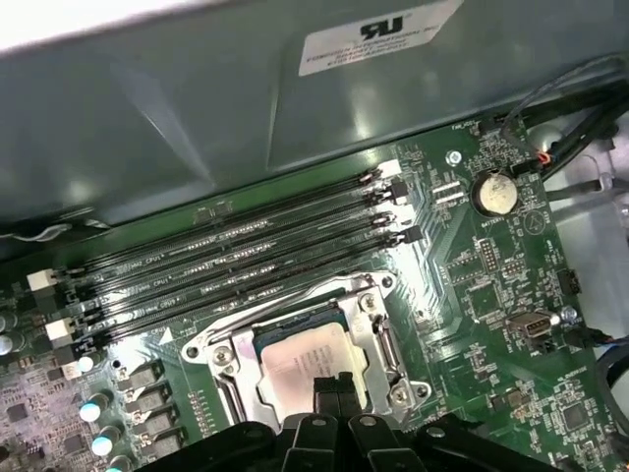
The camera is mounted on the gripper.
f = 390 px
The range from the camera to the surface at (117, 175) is 11.3 centimetres.
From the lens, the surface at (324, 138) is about 14.1 centimetres away.
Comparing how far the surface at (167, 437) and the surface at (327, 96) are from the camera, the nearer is the surface at (327, 96).
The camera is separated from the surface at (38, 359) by 16.3 centimetres.
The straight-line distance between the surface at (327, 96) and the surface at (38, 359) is 16.2 centimetres.
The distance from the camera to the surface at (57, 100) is 6.2 centimetres.
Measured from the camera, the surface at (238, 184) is 17.4 centimetres away.
